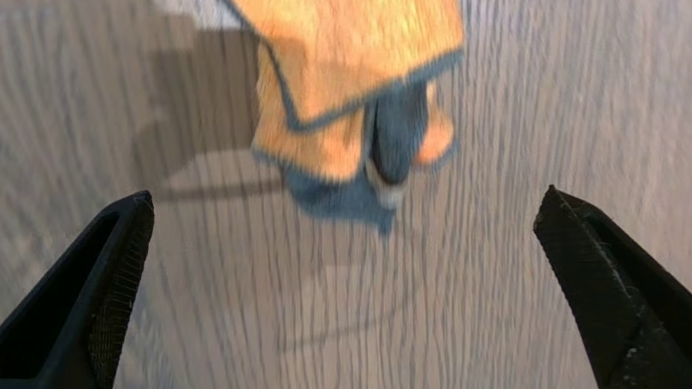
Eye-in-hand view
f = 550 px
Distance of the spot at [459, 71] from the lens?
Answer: Looks like 28.4 cm.
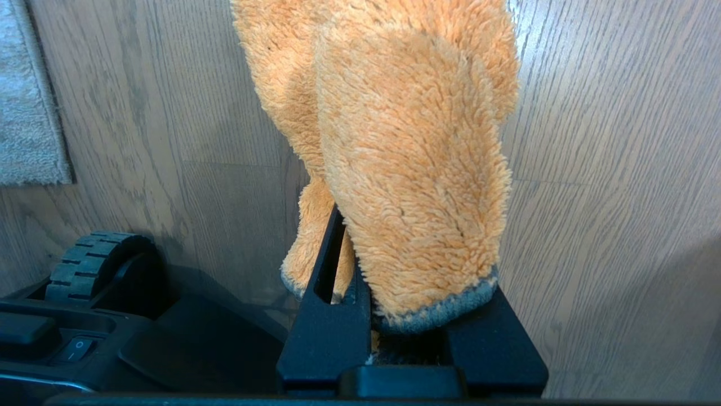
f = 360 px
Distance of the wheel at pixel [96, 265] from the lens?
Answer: Looks like 40.8 cm.
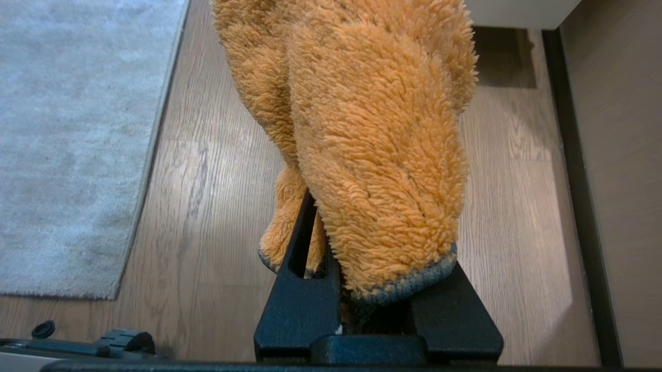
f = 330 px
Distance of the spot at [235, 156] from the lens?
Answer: Looks like 72.7 cm.
